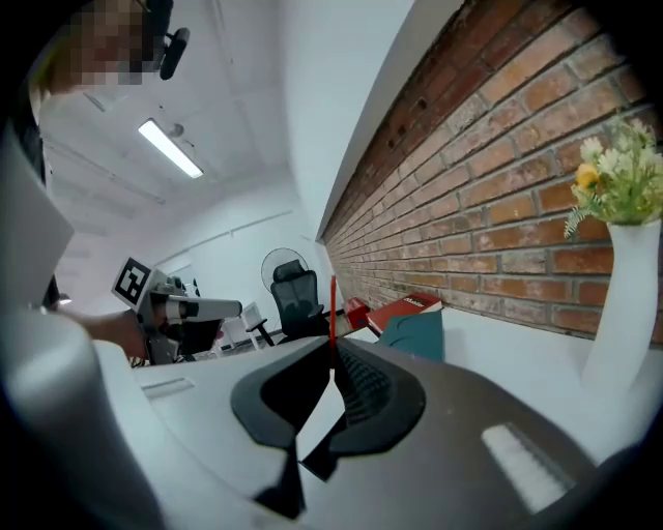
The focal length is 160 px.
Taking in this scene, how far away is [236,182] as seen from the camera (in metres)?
2.611

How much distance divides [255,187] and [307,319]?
2677 mm

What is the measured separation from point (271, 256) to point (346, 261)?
49.06 inches

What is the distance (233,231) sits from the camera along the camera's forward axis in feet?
8.559

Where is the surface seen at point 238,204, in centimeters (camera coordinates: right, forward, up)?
(-184.3, 262.7, 109.4)

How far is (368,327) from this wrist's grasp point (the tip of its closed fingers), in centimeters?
50.3

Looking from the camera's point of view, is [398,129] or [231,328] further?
[231,328]

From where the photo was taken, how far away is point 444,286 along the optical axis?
18.62 inches

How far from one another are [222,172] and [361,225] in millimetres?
2952

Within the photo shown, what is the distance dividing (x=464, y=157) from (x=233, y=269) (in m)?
3.226

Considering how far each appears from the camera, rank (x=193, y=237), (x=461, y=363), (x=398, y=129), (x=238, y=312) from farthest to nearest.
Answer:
(x=193, y=237), (x=398, y=129), (x=461, y=363), (x=238, y=312)

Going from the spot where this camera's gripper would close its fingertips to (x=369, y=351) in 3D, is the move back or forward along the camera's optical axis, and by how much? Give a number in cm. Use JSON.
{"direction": "back", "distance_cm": 2.1}

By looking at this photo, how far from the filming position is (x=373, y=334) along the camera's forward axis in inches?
19.31

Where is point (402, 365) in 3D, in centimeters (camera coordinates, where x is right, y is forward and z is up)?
(3.3, 6.5, -5.2)

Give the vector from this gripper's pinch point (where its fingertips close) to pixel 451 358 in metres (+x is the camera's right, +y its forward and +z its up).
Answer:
(0.271, 0.165, -0.168)

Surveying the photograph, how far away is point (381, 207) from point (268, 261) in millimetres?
2022

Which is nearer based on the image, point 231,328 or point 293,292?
point 293,292

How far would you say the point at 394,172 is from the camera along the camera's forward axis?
0.534 m

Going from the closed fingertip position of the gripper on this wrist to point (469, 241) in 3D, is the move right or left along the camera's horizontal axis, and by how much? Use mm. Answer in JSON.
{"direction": "right", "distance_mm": 368}

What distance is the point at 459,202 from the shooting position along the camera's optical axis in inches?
13.14

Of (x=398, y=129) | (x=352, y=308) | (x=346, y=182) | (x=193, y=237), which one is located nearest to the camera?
(x=398, y=129)

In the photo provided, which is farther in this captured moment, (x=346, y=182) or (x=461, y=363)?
(x=346, y=182)

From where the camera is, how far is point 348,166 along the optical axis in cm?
66.4

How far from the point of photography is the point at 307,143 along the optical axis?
1.029 m

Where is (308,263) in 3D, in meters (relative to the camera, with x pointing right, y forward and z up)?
(-0.486, 2.824, -0.039)

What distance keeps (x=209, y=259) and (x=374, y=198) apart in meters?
3.160

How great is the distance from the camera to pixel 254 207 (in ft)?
8.798
